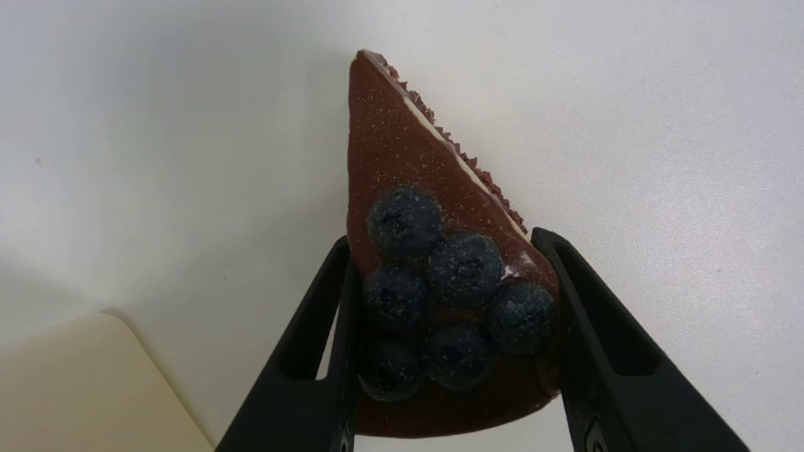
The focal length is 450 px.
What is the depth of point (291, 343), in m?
0.097
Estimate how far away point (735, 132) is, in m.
0.131
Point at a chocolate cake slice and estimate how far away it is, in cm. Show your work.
Location: (462, 317)
Opposite edges: (349, 246), (527, 237)
Apparent span = √((527 - 349)² + (246 - 237)²) = 178 px
Real span ≈ 4.4 cm
Depth = focal length · real span / apparent span = 450 · 4.4 / 178 = 11.1 cm
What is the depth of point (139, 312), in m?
0.169
